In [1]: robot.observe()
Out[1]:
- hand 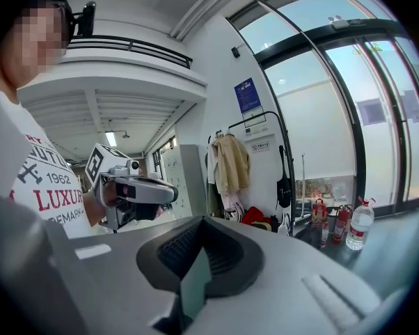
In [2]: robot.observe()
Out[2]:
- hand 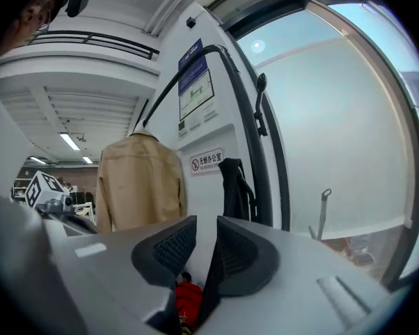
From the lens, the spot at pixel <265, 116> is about 53cm away.
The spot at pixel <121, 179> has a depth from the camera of 47cm.
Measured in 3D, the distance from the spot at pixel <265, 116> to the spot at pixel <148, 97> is 168cm.
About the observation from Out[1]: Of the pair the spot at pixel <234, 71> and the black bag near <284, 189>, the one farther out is the spot at pixel <234, 71>.
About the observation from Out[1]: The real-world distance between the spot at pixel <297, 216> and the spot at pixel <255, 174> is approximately 97cm.
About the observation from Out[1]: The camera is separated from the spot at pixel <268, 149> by 127cm.
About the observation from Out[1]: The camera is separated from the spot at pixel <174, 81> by 140cm.
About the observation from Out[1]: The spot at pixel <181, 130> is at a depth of 267cm.
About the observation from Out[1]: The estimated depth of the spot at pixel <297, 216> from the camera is 128cm.
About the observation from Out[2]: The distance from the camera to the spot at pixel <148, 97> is 130cm.
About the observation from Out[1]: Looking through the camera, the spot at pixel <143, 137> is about 378cm away.
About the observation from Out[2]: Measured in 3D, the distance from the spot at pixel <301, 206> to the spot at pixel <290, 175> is 20cm.
